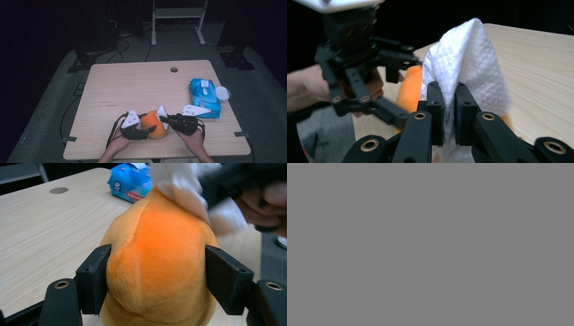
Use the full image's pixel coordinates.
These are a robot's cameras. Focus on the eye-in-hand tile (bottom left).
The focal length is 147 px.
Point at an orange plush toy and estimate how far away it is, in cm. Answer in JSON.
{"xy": [159, 265], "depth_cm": 7.2}
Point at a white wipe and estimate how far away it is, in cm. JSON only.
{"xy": [182, 186], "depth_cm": 8.8}
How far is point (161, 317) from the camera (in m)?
0.07
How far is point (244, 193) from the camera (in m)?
0.15
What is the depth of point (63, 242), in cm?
25.8
